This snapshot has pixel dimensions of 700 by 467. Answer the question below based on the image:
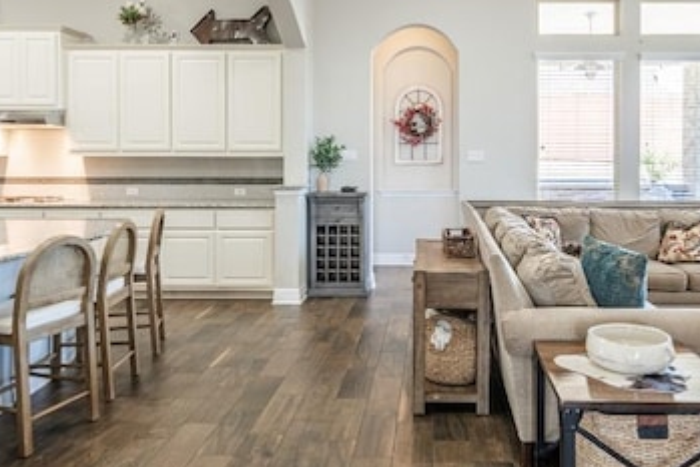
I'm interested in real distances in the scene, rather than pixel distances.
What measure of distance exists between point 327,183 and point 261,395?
9.43 feet

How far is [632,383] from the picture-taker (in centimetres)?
200

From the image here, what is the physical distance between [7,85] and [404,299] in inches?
166

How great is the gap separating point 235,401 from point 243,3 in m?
4.17

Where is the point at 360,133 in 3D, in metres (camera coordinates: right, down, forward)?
(0.12, -1.03, 6.25)

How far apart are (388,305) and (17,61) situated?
162 inches

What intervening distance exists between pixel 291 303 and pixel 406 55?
12.0 ft

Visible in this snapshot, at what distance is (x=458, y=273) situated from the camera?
10.7 ft

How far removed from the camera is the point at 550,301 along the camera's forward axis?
266 cm

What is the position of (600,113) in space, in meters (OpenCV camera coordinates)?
(2.56, -1.22, 5.96)

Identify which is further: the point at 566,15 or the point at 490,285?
the point at 566,15

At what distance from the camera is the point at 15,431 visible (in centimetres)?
339

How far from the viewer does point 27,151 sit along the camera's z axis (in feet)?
21.7

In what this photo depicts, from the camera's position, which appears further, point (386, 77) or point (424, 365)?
point (386, 77)

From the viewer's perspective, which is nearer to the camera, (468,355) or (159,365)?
(468,355)

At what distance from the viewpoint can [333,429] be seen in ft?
10.6

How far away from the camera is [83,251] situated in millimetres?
3373

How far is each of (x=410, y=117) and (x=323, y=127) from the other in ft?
5.79

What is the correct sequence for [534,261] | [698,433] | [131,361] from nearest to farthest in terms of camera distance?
[698,433], [534,261], [131,361]

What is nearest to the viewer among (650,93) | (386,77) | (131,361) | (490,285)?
(490,285)

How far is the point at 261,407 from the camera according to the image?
3.54m

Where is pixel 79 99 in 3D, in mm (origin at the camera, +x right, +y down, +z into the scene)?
(-2522, -1293, 6124)

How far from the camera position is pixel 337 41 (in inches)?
243
